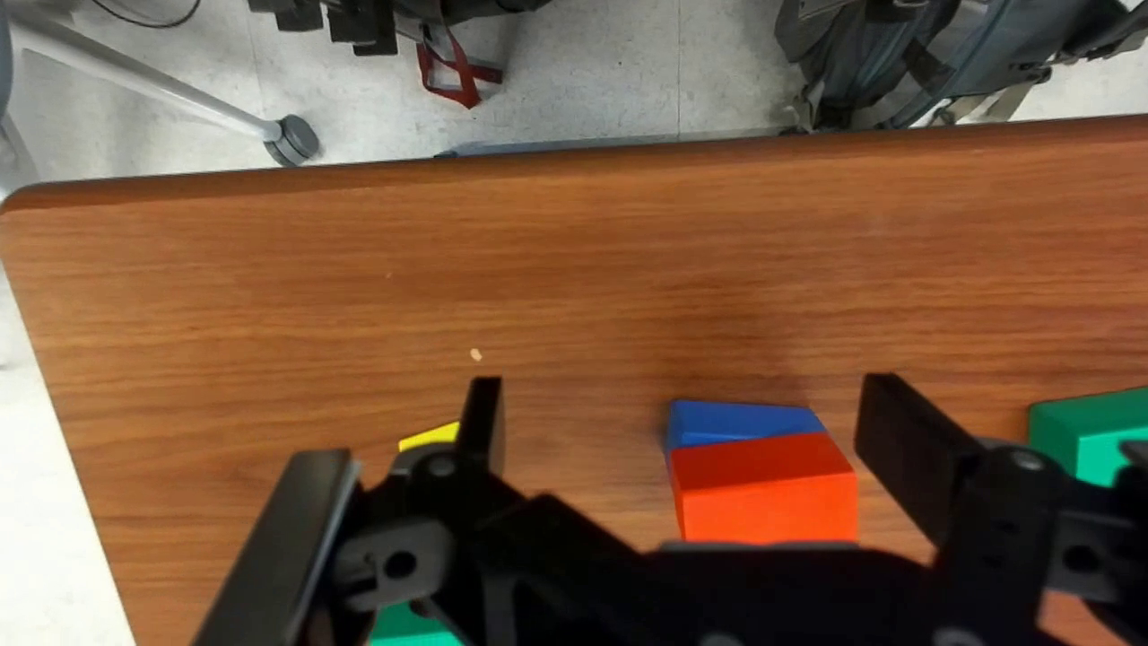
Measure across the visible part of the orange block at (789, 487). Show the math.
True size ≈ 6.4 cm
Opposite edges: (673, 491), (856, 486)
Size in pixels = √((856 − 673)² + (491 − 486)²) = 183 px
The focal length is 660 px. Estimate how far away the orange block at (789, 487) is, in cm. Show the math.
Distance = focal length × true size ÷ size in pixels = 660 × 6.4 ÷ 183 = 23.1 cm
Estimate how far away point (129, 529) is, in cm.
30.8
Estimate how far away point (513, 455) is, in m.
0.295
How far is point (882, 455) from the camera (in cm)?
15.0
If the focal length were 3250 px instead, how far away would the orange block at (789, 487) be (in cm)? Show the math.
Distance = focal length × true size ÷ size in pixels = 3250 × 6.4 ÷ 183 = 113.7 cm
